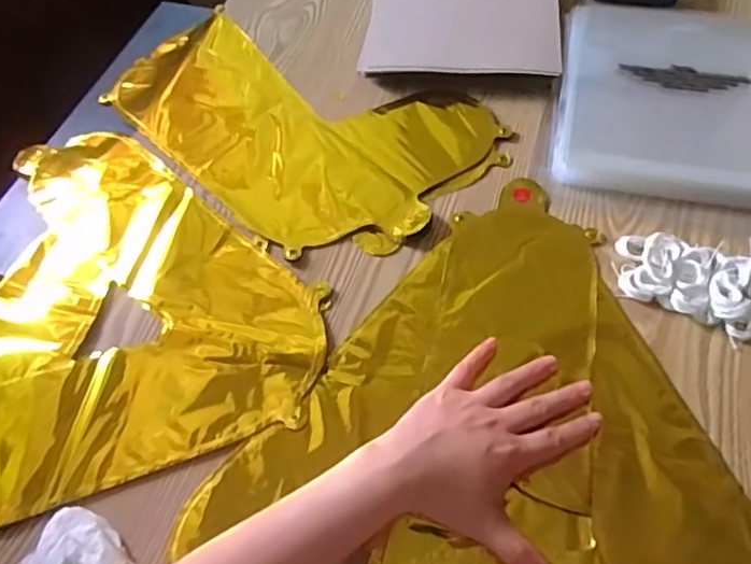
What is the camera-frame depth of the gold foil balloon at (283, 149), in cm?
63.3
